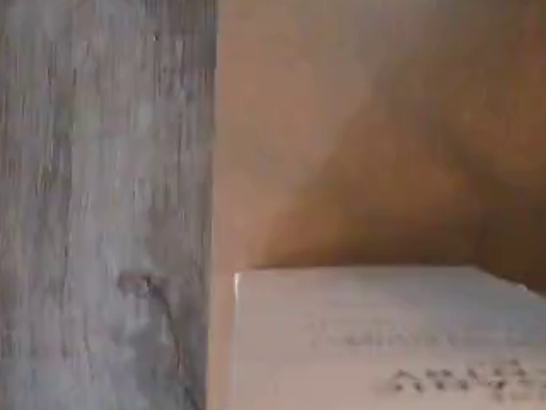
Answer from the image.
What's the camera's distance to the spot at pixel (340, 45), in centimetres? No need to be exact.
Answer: 28
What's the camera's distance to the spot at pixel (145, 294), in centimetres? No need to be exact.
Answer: 36
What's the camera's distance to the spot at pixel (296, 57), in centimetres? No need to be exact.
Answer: 28
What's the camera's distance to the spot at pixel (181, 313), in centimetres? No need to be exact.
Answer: 36
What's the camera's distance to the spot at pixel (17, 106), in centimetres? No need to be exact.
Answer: 35
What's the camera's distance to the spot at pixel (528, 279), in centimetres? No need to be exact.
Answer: 29
